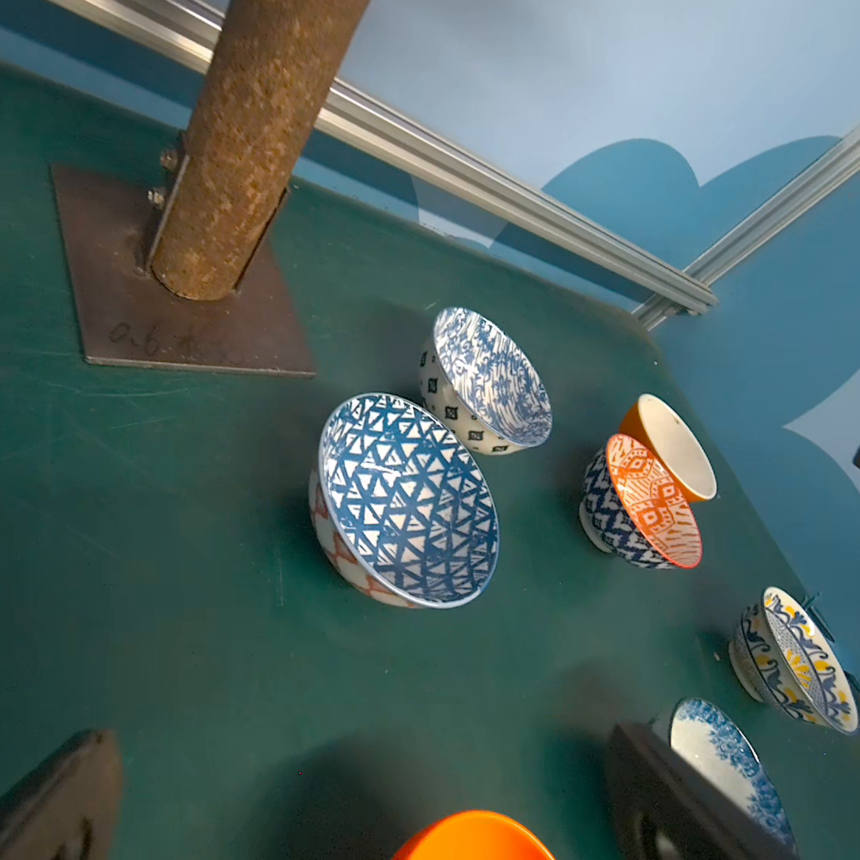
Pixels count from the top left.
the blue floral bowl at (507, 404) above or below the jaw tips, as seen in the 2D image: Above
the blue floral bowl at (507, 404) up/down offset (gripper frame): Down 2.8 inches
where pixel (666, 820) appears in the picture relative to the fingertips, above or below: Below
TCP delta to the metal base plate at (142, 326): Left 4.8 inches, then up 0.6 inches, then forward 8.3 inches
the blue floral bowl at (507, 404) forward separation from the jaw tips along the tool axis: 12.3 inches
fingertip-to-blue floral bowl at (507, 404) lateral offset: Right 4.5 inches
